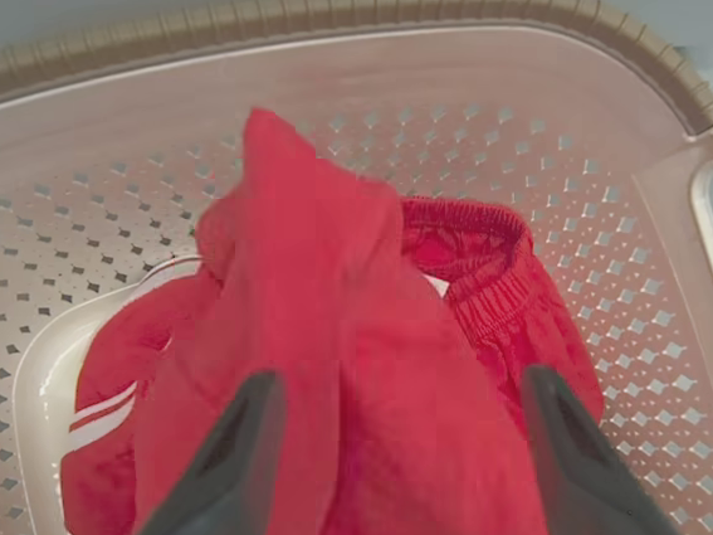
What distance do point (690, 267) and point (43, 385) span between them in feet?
0.772

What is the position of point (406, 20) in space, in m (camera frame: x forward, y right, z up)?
(0.168, 0.014, 0.067)

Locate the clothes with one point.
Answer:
[346, 253]

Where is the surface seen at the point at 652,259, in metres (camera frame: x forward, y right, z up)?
(0.186, 0.091, 0.002)

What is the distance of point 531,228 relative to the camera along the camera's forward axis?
0.226 m

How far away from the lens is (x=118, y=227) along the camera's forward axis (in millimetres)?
220

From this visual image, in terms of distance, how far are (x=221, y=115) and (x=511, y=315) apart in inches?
4.31

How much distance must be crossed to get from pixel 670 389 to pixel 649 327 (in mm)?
20

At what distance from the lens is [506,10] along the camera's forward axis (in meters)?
0.168

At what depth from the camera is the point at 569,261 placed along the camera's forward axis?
0.723 ft

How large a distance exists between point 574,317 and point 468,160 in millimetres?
70

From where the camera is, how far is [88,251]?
225 mm

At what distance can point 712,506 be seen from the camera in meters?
0.175

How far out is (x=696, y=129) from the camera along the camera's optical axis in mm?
159

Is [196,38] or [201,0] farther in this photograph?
[201,0]

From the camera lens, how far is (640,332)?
0.651 ft

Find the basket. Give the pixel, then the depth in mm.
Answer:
(220, 28), 157 mm

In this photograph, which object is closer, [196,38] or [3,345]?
[196,38]
